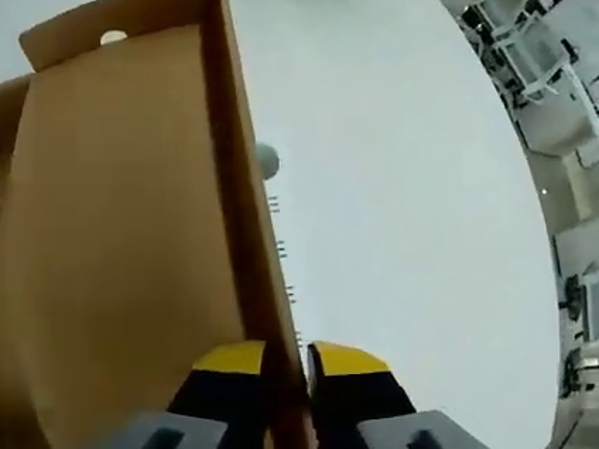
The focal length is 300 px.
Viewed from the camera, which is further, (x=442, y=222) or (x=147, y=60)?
(x=442, y=222)

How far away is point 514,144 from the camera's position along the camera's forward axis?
1.624ft

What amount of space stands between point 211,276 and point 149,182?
64 millimetres

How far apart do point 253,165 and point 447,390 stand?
0.35m

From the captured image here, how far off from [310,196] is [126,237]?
0.18m

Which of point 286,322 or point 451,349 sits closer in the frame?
point 286,322

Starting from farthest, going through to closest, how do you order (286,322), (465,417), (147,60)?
(465,417) > (147,60) > (286,322)

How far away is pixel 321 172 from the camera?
30.1 cm

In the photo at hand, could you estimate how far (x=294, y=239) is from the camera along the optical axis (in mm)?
274

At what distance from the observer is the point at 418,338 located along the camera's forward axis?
0.30 m

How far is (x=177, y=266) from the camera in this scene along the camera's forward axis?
5.77 inches

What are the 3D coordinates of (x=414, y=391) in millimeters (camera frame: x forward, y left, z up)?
(280, -132, -189)

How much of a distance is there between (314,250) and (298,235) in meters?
0.02

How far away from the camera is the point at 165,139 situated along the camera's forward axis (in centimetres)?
15.9

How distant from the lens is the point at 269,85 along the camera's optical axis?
0.31 metres

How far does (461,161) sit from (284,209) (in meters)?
0.29

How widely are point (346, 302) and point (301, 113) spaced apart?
8.06 inches

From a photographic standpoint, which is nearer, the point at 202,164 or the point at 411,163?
the point at 202,164

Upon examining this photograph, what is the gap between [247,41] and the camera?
1.037ft

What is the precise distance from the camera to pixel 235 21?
31.9 cm

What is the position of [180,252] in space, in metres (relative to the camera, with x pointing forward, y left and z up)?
(0.148, 0.063, -0.015)

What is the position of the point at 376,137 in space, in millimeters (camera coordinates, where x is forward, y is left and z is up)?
(342, -94, 104)

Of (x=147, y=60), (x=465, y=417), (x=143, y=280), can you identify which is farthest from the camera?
(x=465, y=417)
